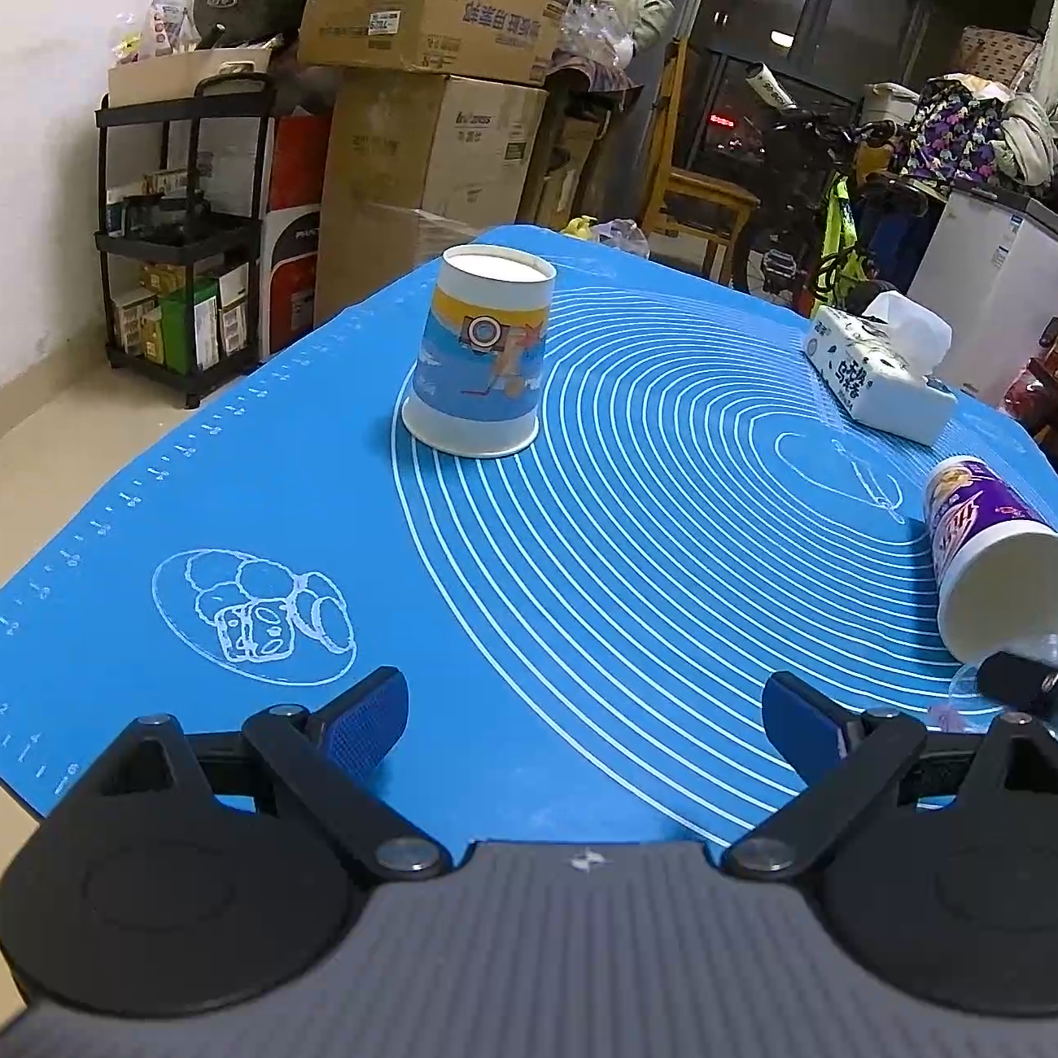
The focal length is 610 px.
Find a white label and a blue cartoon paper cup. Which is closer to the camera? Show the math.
White label: at (391, 27), depth ≈ 63.7 cm
Blue cartoon paper cup: at (476, 383), depth ≈ 25.6 cm
Depths: 25.6 < 63.7
Answer: blue cartoon paper cup
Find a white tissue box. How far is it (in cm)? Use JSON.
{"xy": [847, 351], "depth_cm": 44.6}
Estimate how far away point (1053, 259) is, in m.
1.060
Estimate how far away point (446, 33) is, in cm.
68.2
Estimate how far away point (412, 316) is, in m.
0.374
